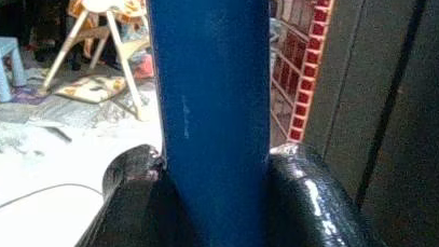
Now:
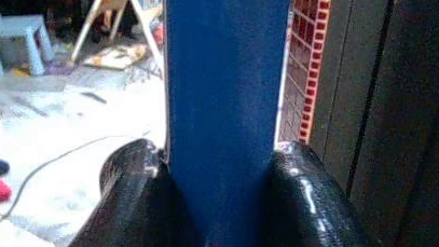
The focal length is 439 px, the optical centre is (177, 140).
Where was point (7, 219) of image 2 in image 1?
out of view
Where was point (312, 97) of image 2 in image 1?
hidden
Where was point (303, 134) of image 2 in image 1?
hidden
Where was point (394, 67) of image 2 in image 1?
[391, 172]
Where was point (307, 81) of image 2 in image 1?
hidden
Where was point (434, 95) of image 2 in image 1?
out of view
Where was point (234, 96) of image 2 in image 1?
moved
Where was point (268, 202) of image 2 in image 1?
on the gripper
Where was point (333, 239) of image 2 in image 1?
on the gripper
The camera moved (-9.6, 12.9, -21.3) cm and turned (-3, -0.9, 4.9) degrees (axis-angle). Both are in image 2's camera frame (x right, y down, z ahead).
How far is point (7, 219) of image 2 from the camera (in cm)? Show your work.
In image 1: out of view, so can't triangulate
Estimated depth ~ 139.2 cm
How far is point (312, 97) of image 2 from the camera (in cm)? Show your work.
In image 1: hidden, so can't triangulate
Estimated depth ~ 94.2 cm
